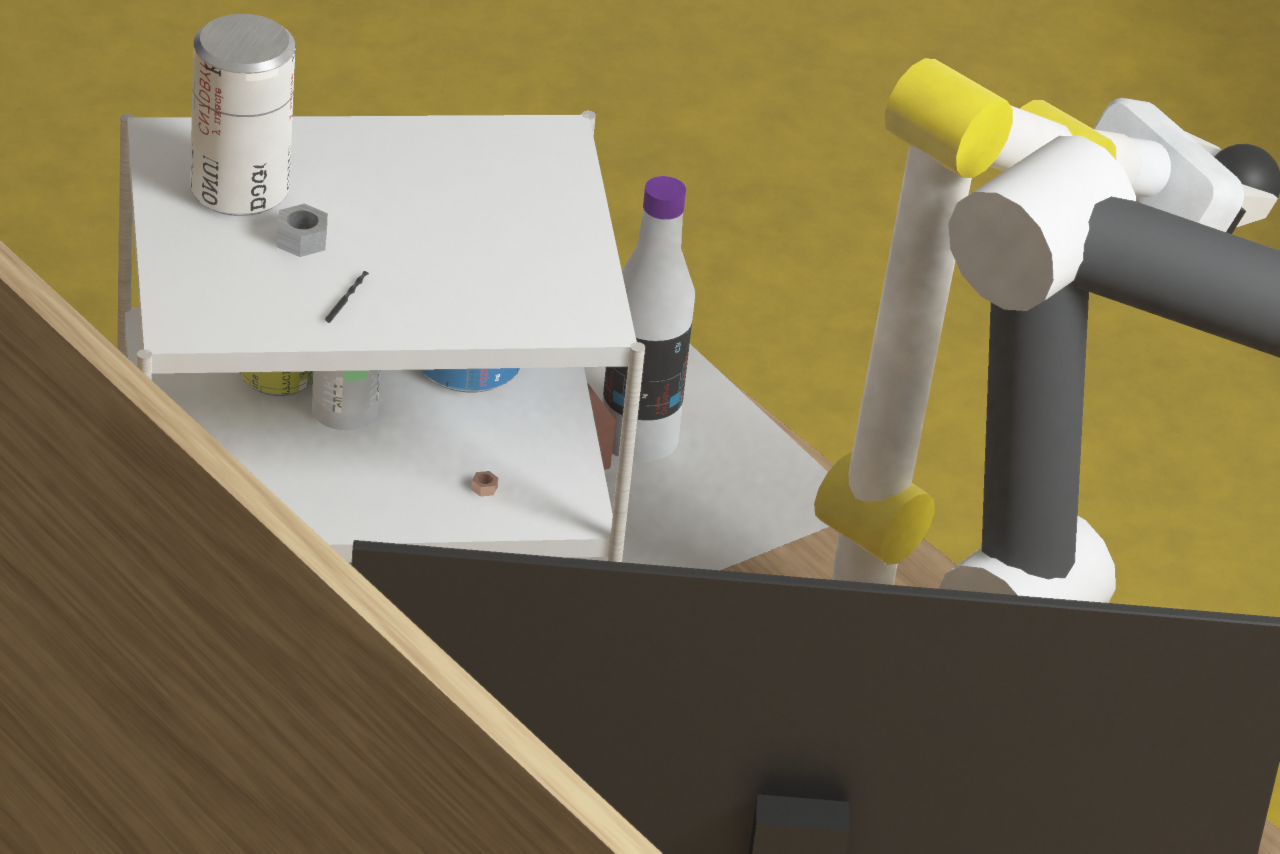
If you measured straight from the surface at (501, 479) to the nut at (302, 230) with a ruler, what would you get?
0.8 ft.
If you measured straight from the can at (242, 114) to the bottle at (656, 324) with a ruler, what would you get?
1.5 ft.
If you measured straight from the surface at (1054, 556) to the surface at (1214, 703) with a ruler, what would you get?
1.1 ft.
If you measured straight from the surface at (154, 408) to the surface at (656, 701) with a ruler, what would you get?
1.1 ft.
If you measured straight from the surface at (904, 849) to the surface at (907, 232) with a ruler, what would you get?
1.5 ft.
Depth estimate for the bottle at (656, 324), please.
10.6 ft.
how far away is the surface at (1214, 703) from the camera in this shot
8.5 ft.
